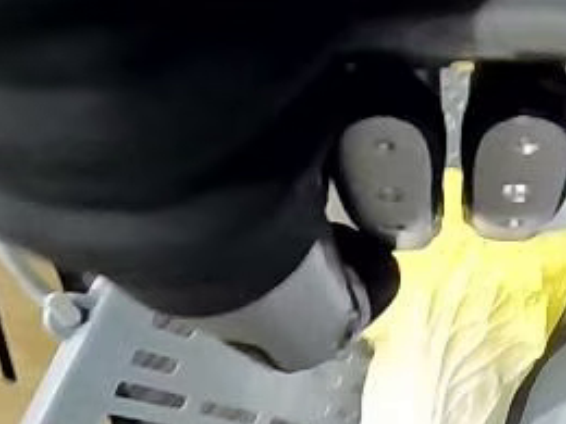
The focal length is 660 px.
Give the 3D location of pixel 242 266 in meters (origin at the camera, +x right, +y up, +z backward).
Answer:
(-0.005, -0.006, -0.079)

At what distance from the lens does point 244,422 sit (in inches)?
12.01

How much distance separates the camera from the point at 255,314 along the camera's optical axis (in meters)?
0.090

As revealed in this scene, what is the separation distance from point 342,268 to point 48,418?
226 mm

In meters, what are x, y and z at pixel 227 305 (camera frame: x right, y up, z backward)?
(-0.007, -0.012, -0.086)

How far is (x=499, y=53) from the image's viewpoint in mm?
65

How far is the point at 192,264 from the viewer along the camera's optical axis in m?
0.075

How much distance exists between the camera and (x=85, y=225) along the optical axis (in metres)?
0.070

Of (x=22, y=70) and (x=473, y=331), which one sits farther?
(x=473, y=331)

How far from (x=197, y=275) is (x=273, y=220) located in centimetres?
1.1

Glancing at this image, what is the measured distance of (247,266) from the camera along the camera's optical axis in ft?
0.261

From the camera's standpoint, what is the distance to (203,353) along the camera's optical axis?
0.294 meters

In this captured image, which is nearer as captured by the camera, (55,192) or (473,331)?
(55,192)

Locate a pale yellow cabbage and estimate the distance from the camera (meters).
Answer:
[458, 368], 0.292 meters

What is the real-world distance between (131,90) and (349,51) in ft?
0.076

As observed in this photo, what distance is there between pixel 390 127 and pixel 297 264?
0.022 m

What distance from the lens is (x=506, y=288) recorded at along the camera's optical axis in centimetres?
29.3
